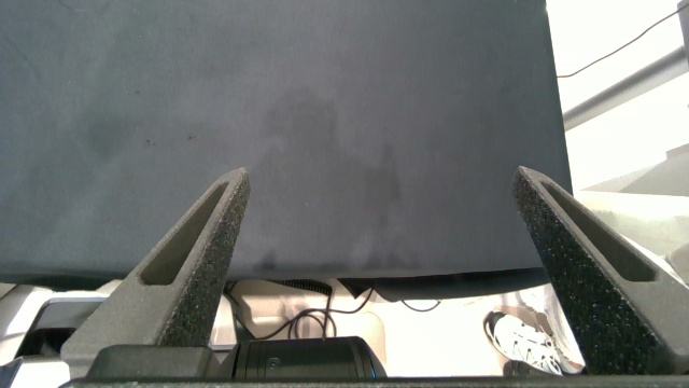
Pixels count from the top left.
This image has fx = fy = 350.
Question: Confirm or deny: the shoe at (524, 344) is wider than 0.22 meters.
Answer: No.

Question: Depth estimate for the shoe at (524, 344), please. [m] A rough figure will do. Digits only.
Answer: 1.07

